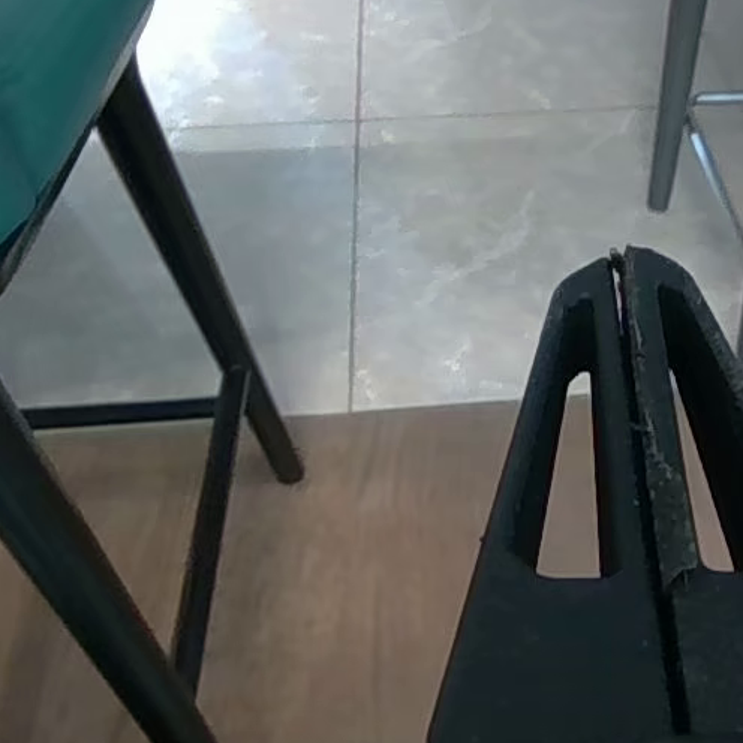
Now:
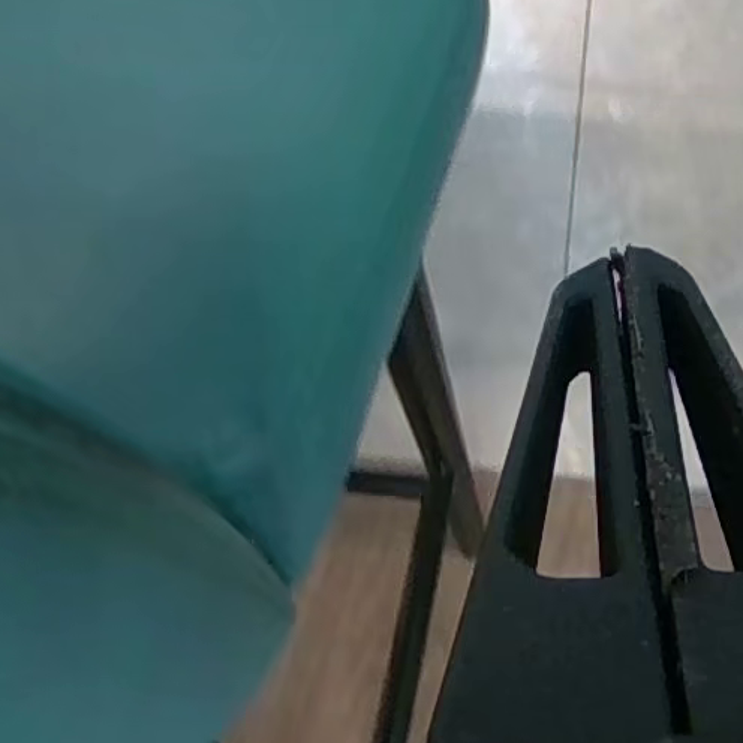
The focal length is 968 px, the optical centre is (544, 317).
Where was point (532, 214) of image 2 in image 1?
[322, 223]
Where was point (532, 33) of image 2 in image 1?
[311, 87]
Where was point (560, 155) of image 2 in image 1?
[343, 175]
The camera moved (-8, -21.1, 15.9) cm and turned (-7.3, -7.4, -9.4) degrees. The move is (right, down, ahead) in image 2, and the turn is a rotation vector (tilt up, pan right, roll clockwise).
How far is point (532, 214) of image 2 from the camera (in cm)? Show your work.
Match in image 1: (322, 223)
Lens distortion: small
Corrected for the turn = (322, 223) rotated by (7.3, 7.4, 9.4) degrees = (475, 75)
Parallax in y = 75 - 214 = -139 px
Pixels from centre = 75 - 317 = -242 px
Depth = (focal length * move down - pixels from centre * move ahead) / parallax = (968 * (-21.1) - (-242) * 15.9) / (-139) = (-20424.8 - (-3847.8)) / (-139) = -16577 / (-139) = 119.3 cm
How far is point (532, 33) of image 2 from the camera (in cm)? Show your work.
Match in image 1: (311, 87)
Lens distortion: small
Corrected for the turn = (311, 87) rotated by (7.3, 7.4, 9.4) degrees = (484, -68)
Parallax in y = -68 - 33 = -101 px
Pixels from centre = -68 - 317 = -385 px
Depth = (focal length * move down - pixels from centre * move ahead) / parallax = (968 * (-21.1) - (-385) * 15.9) / (-101) = (-20424.8 - (-6121.5)) / (-101) = -14303.3 / (-101) = 141.6 cm
